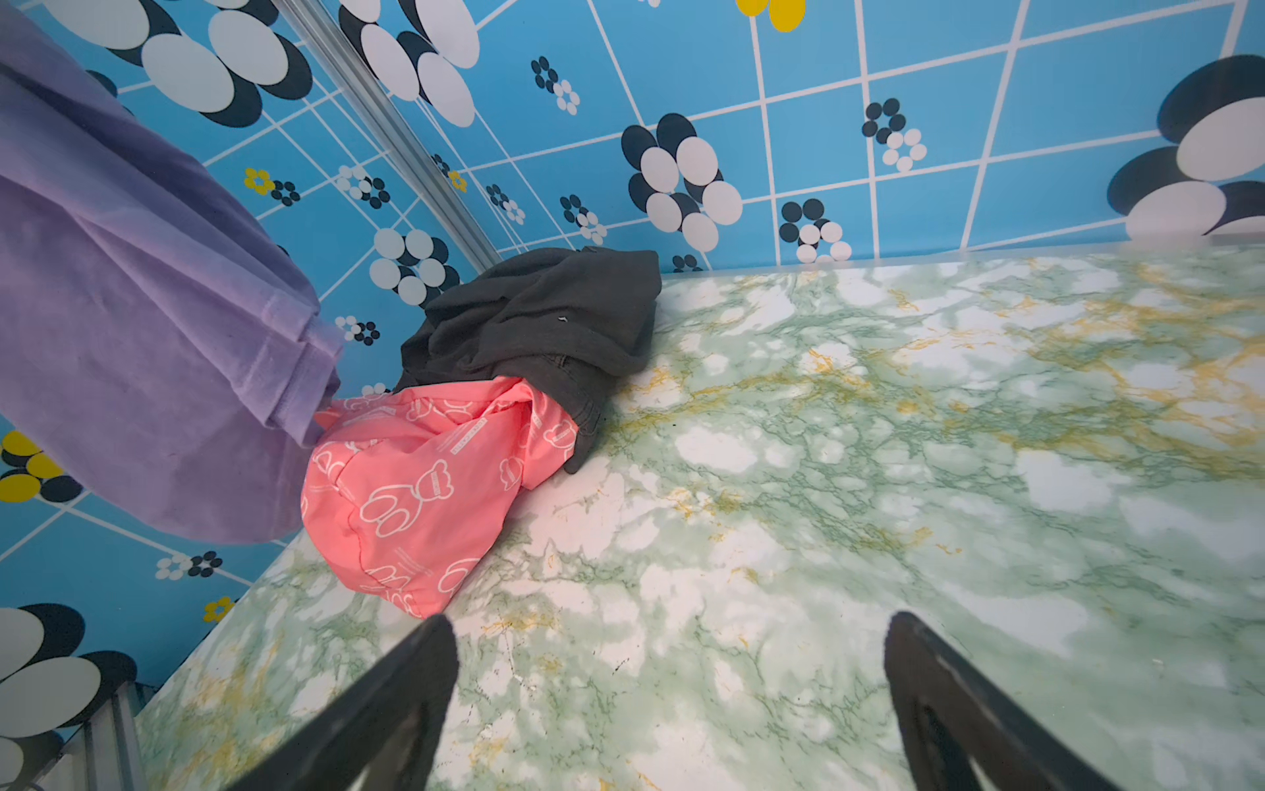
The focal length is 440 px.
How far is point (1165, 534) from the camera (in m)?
0.243
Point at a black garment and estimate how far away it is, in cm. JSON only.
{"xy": [551, 320], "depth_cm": 47.1}
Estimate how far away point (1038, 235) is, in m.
0.427
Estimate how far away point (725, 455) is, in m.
0.398
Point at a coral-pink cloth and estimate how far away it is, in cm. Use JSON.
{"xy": [423, 463], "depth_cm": 36.6}
